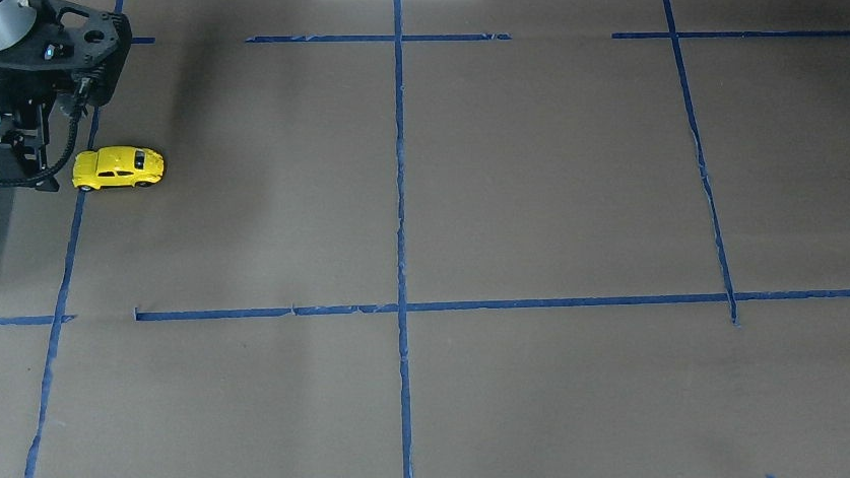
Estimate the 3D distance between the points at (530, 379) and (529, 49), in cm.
47.2
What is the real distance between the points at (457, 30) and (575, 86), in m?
0.19
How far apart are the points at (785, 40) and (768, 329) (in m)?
0.45
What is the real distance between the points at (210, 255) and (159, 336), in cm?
11.0
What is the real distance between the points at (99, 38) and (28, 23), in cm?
5.1
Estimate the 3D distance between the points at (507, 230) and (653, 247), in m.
0.18
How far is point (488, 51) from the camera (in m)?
1.00
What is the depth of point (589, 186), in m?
0.91
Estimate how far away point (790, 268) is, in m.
0.88
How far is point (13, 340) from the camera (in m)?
0.80
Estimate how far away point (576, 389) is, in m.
0.81
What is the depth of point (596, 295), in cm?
85.1
